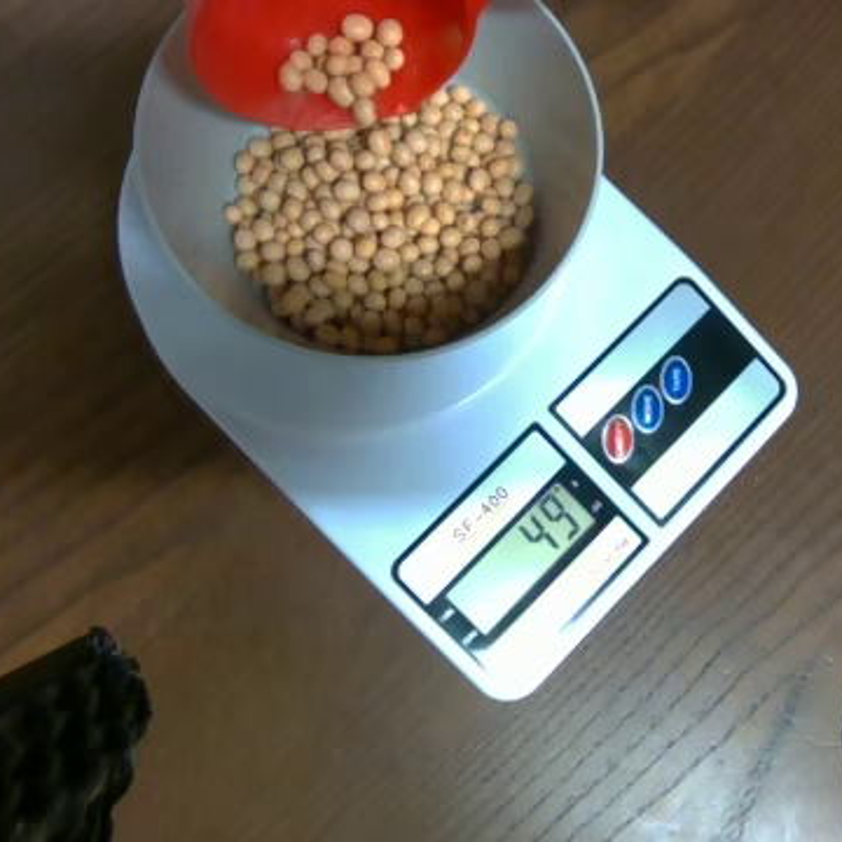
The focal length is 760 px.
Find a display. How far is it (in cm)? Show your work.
Pixel: (555, 522)
Endpoints: (464, 613), (577, 501)
Apparent size = sqrt((577 - 464)^2 + (613 - 501)^2) = 159 px
Real size: about 5.1 cm
Depth = focal length * real size / apparent size = 760 * 5.1 / 159 = 24.4 cm
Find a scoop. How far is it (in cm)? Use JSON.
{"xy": [249, 33], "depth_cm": 19.0}
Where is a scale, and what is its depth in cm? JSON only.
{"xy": [504, 501], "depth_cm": 24.7}
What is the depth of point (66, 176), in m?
0.273
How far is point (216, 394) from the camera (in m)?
0.201
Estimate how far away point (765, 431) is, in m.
0.264
